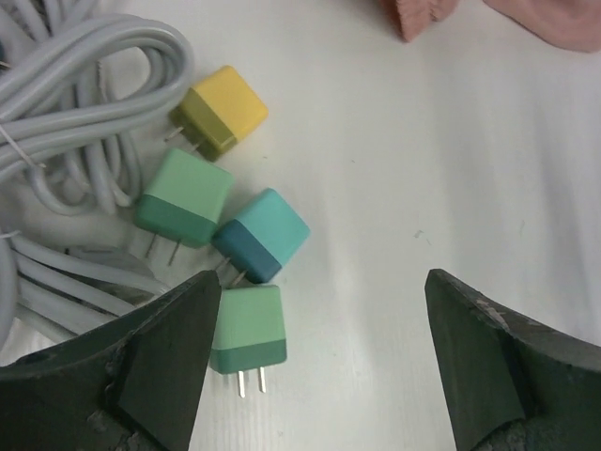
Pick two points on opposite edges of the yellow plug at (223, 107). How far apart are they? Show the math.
Physical size ≈ 4.9 cm
Edge pixels: (187, 138), (249, 86)
Apparent size = √((249 - 187)² + (138 - 86)²) = 81 px
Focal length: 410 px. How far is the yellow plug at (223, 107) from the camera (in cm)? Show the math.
Distance from the camera = focal length × physical size / apparent size = 410 × 4.9 / 81 = 24.8 cm
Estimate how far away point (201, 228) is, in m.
0.222
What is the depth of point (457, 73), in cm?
38.5
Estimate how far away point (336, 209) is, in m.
0.297
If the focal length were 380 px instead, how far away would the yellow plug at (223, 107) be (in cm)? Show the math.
Distance from the camera = focal length × physical size / apparent size = 380 × 4.9 / 81 = 23.0 cm
